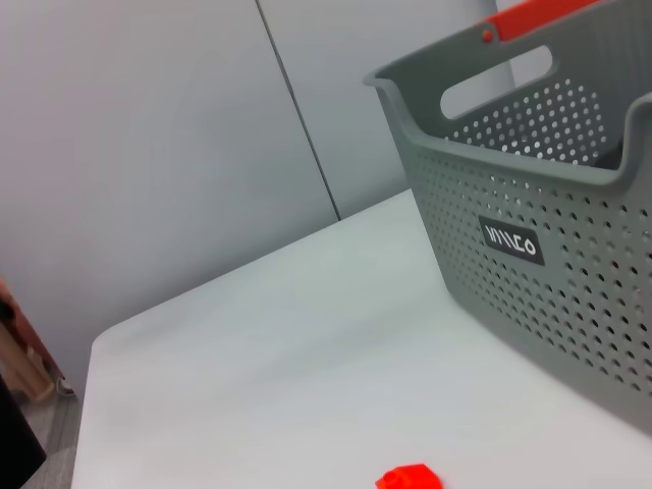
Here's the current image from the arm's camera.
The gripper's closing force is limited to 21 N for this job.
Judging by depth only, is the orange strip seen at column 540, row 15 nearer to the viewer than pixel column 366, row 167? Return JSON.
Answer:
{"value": true}
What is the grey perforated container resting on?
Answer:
A white tabletop
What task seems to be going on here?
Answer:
Probably picking up a small item for the basket
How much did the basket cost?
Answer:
Can't tell from the photo
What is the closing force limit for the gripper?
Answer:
21 N
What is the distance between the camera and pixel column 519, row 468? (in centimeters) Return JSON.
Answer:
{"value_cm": 34.3}
